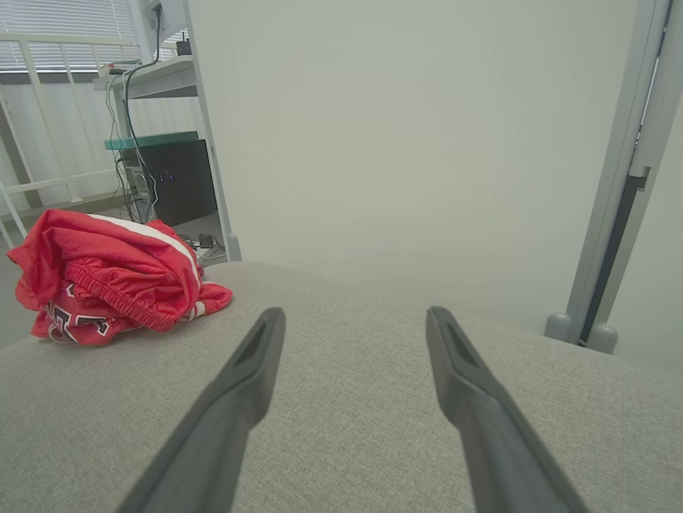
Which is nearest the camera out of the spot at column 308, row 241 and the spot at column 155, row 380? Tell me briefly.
Closer: the spot at column 155, row 380
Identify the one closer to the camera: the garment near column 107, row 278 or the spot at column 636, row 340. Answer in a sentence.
The garment near column 107, row 278 is the nearer one.
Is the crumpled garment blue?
No, the crumpled garment is red.
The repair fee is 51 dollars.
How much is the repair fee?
The repair fee is 51 dollars.
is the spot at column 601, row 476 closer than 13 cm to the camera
no
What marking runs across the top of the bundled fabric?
A white stripe runs across it.
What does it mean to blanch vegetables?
Briefly boil, then chill them
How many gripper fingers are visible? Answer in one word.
Two
